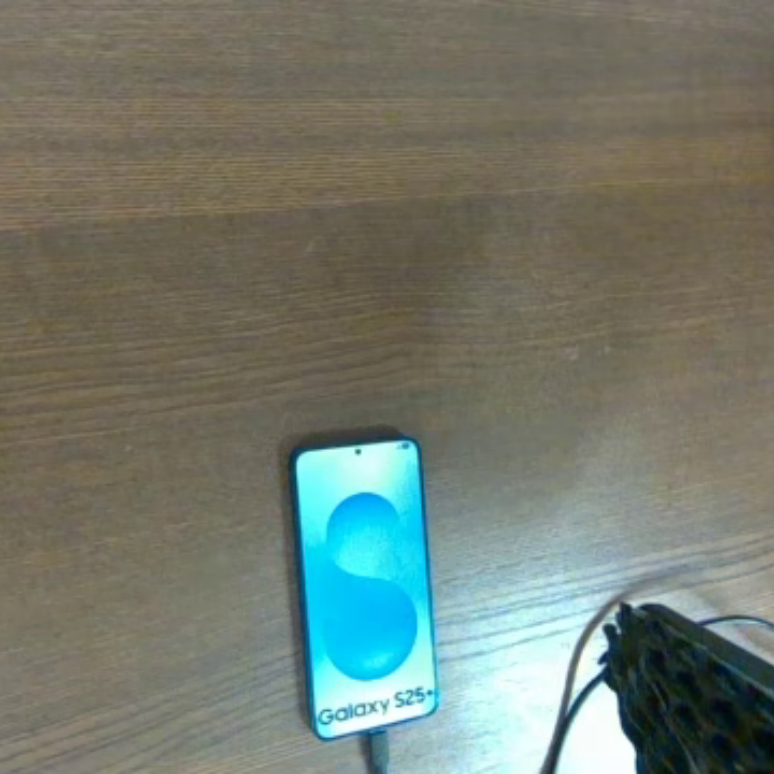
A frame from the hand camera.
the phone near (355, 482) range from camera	37.8 centimetres
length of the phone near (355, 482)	15.4 centimetres
